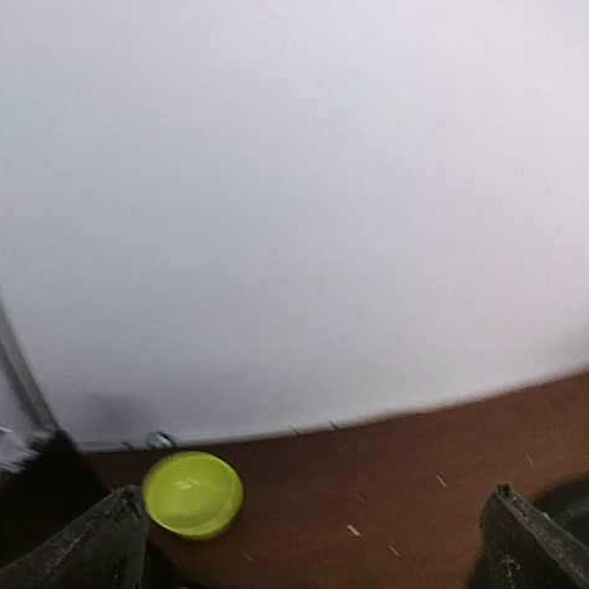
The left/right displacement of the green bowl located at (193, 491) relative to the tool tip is 15 centimeters left.
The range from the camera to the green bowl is 47 centimeters.
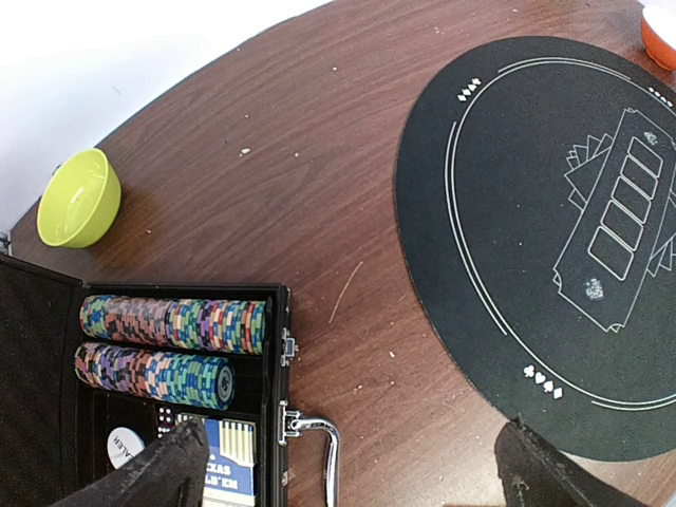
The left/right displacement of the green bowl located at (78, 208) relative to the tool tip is 31 centimeters left.
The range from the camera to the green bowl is 32 centimeters.
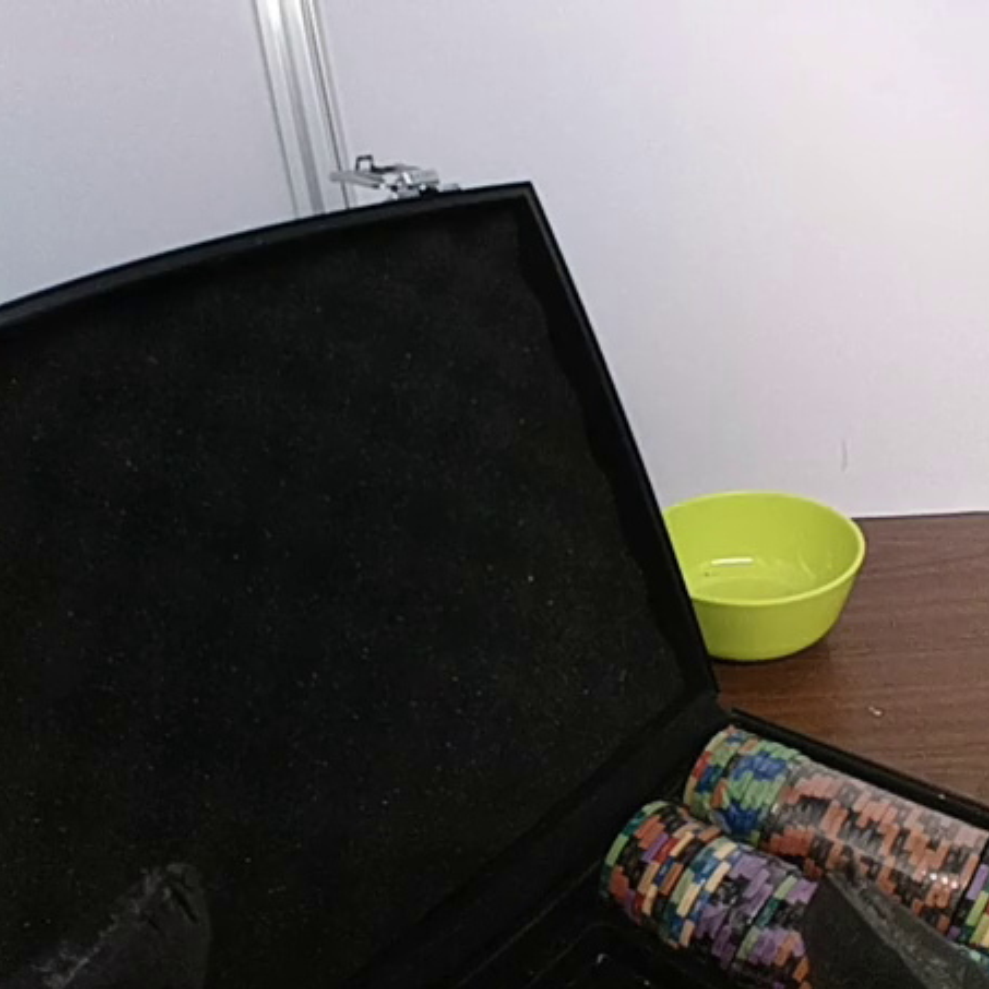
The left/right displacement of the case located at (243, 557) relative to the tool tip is 7 centimeters left.
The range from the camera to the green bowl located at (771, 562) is 38 centimeters.
